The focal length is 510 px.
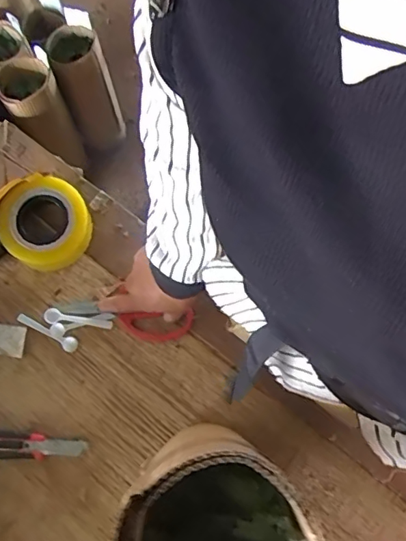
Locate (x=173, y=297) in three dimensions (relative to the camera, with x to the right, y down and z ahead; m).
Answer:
(-0.036, 0.033, 0.614)

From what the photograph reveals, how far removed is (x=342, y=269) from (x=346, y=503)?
1.770ft

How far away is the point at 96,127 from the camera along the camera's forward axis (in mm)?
1389

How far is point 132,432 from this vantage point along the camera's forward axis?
65.0 centimetres

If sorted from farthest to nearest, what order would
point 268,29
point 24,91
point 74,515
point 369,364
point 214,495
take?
point 24,91, point 74,515, point 214,495, point 369,364, point 268,29

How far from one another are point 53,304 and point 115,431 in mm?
190

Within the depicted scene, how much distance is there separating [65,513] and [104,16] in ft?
4.904

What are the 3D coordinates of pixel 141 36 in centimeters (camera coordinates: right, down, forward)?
(-4.2, -15.9, 35.1)

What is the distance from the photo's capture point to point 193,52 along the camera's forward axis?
228 mm

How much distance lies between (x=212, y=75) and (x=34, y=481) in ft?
1.856

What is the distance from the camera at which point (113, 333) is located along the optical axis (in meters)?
0.695

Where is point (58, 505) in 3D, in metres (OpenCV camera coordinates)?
(-0.179, 0.291, 0.619)

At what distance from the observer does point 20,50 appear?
1137 mm

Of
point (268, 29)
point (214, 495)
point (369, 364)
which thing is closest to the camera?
point (268, 29)

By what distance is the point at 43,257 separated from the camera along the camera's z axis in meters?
0.680

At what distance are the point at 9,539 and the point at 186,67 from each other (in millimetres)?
613

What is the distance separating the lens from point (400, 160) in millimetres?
184

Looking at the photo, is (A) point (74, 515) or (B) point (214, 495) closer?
(B) point (214, 495)

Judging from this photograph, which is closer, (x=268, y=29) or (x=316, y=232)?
(x=268, y=29)

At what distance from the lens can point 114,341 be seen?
2.269 ft

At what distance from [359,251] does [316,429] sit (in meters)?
0.521

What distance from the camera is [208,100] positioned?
231 millimetres

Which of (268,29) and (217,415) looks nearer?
(268,29)
